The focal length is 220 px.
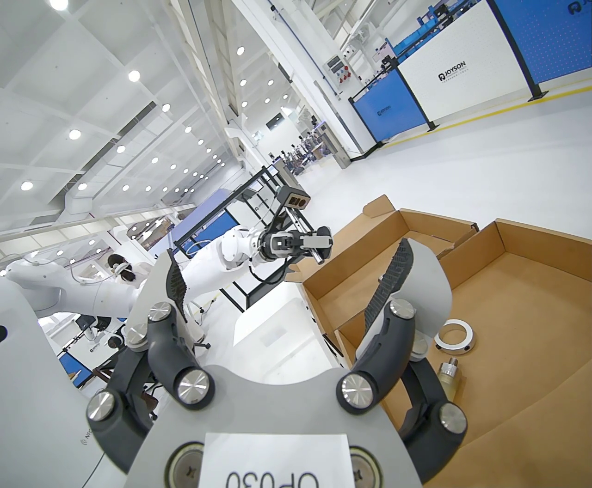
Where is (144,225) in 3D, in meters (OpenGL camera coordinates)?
(-3.968, 0.447, -5.792)

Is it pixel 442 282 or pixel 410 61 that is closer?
pixel 442 282

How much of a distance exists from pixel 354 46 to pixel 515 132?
459.9 cm

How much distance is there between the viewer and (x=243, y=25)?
354.3 cm

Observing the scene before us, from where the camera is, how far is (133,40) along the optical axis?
112.74 inches

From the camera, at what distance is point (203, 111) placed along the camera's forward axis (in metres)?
5.251

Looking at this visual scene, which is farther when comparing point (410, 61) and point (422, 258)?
point (410, 61)

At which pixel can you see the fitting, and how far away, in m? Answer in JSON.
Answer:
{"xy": [449, 375], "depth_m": 0.269}

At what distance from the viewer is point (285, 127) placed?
5.641m

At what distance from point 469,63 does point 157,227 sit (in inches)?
268.43

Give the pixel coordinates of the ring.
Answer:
[455,338]

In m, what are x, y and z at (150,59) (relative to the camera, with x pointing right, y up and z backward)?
(-2.348, 2.999, -3.332)

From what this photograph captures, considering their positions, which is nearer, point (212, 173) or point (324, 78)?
point (324, 78)

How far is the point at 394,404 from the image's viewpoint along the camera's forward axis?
0.987ft

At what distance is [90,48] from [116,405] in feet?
14.663

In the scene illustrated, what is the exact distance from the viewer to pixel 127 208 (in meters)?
5.806

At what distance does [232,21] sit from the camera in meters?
3.357

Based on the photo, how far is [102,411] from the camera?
0.061 meters

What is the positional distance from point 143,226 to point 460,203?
21.962ft
